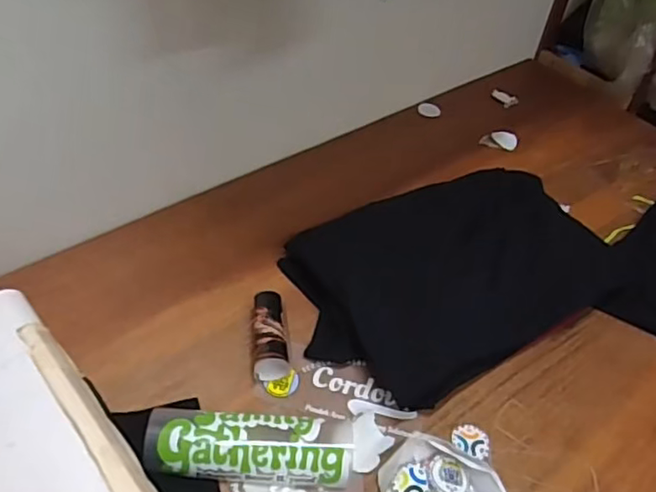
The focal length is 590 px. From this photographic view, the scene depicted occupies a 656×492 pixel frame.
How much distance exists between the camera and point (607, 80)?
1578 millimetres

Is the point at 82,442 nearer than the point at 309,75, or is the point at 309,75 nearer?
the point at 82,442

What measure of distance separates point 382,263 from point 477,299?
0.582 ft

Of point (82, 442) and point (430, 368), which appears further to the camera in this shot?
point (430, 368)

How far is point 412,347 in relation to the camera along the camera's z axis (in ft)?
3.036

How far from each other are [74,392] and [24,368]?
6.0 centimetres

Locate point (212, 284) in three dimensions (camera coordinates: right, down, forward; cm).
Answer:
(-19.6, 6.5, 101.0)

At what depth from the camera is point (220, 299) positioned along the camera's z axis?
0.989 metres

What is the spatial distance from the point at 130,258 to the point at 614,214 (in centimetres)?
96.2

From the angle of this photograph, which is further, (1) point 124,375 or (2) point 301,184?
(2) point 301,184

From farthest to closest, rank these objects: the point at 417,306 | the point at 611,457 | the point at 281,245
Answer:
the point at 281,245
the point at 417,306
the point at 611,457

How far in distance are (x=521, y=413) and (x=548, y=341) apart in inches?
6.57

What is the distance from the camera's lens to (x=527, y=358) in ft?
3.170

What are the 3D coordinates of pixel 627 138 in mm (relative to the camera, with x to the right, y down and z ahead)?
(736, -263, 1433)

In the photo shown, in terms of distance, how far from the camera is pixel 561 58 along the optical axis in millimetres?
1708

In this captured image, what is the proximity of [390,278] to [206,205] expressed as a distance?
1.342 ft

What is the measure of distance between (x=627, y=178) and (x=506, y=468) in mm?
821

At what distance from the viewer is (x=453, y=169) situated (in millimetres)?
1281

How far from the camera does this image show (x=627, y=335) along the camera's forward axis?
99.4cm

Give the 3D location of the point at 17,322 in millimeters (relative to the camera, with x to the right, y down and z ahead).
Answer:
(-364, 90, 707)

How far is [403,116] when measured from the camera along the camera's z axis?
143.3 centimetres

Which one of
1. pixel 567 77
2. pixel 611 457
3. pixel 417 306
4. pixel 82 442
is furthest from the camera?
pixel 567 77

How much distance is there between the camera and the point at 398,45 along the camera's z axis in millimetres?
1310
